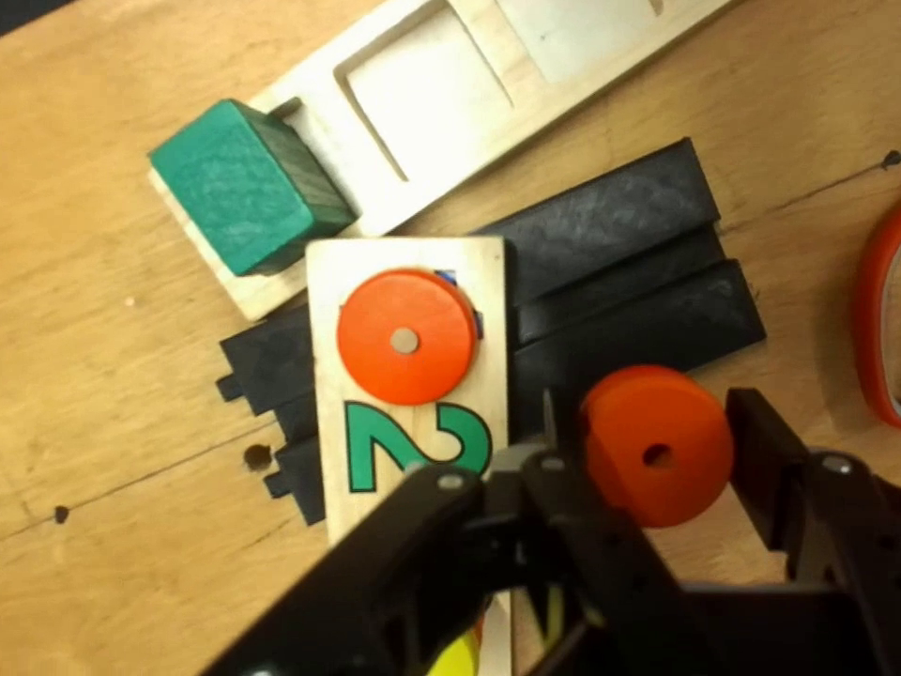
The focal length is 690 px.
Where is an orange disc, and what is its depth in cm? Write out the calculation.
Position in the image: (669, 423)
Edge pixels: (648, 365), (669, 525)
Apparent size = sqrt((669 - 648)^2 + (525 - 365)^2) = 161 px
Actual size ≈ 3.7 cm
Depth = focal length * actual size / apparent size = 690 * 3.7 / 161 = 15.9 cm
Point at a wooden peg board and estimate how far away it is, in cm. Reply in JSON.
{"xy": [329, 376], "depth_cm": 19.2}
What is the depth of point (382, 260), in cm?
18.6
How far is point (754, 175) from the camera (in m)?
0.213
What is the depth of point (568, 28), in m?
0.207
